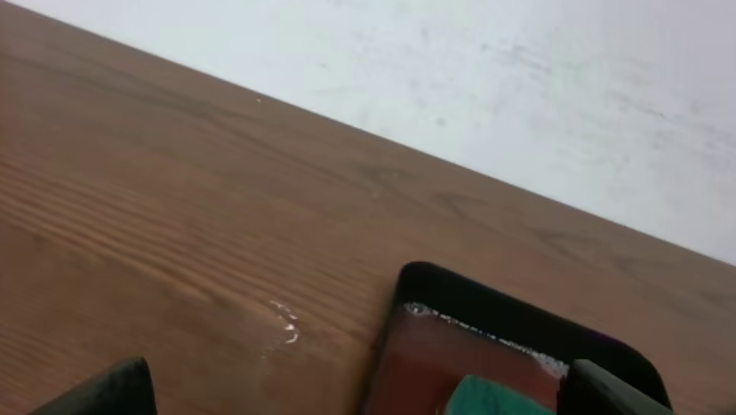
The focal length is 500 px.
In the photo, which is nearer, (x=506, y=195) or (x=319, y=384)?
(x=319, y=384)

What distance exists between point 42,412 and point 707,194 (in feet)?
2.222

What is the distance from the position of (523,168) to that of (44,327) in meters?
0.500

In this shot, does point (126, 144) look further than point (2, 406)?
Yes

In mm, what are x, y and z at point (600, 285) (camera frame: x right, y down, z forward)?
(222, 74, 482)

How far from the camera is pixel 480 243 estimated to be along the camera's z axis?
0.475 metres

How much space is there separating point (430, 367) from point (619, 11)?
1.331 feet

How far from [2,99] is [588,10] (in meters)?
0.548

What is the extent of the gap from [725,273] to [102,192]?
2.186 ft

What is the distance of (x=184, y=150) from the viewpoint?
1.450 feet

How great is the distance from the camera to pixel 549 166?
0.590 m

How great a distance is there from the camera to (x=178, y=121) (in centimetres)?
48.1

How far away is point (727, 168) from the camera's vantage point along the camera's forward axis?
1.855 feet

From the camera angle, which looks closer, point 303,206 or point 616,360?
point 616,360

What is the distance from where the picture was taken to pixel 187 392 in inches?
10.18

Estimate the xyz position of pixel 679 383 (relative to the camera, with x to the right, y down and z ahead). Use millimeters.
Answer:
(246, 139, 399)

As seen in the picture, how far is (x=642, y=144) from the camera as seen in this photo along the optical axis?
22.18 inches

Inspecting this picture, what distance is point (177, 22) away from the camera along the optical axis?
0.562 metres

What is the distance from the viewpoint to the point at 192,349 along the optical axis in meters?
0.281

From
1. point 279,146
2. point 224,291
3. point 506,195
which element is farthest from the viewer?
point 506,195

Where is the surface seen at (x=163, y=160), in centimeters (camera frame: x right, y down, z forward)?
(-17.4, -4.0, 42.1)

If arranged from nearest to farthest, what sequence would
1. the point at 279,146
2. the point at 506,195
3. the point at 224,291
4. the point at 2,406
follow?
the point at 2,406 < the point at 224,291 < the point at 279,146 < the point at 506,195

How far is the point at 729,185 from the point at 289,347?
543 millimetres
